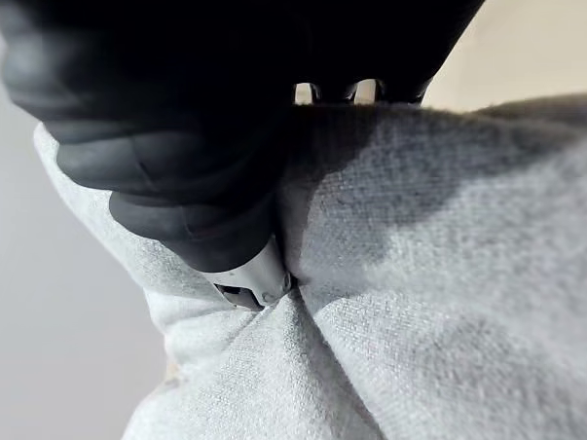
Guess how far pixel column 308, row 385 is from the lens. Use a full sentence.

The z-distance from the camera to pixel column 308, row 385 is 7.1 cm.

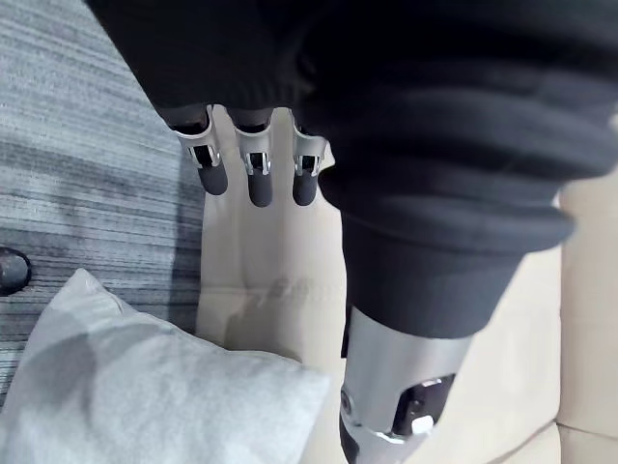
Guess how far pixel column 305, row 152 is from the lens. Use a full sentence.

The z-distance from the camera to pixel column 305, row 152 is 14.9 cm.

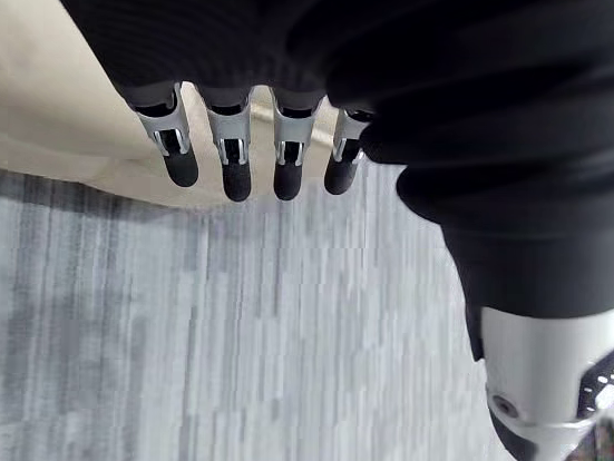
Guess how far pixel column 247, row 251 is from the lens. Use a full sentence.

The z-distance from the camera to pixel column 247, row 251 is 86.0 cm.

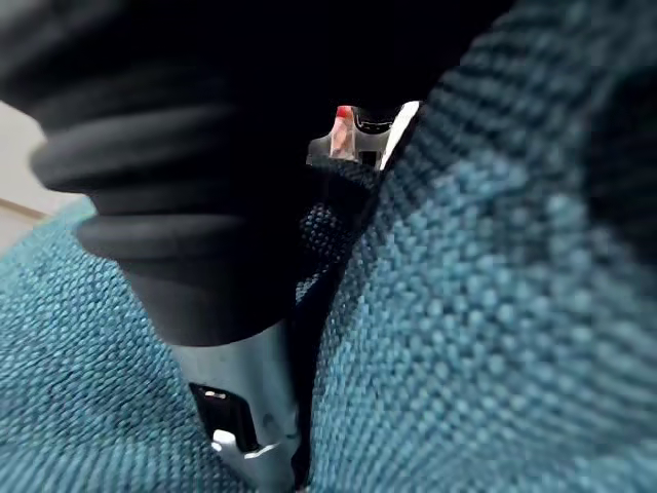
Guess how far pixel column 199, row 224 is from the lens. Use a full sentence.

The z-distance from the camera to pixel column 199, row 224 is 5.7 cm.

